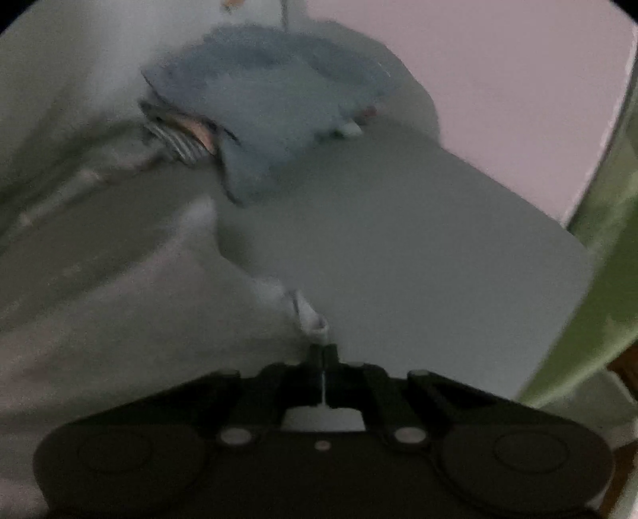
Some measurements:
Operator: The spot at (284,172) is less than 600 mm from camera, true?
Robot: Yes
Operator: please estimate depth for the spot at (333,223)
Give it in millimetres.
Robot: 246 mm
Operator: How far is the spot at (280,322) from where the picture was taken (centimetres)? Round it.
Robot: 18 cm
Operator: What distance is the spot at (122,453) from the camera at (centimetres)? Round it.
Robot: 4 cm
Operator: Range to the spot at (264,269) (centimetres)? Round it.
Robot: 21 cm
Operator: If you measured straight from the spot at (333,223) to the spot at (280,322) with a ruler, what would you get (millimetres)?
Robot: 102 mm
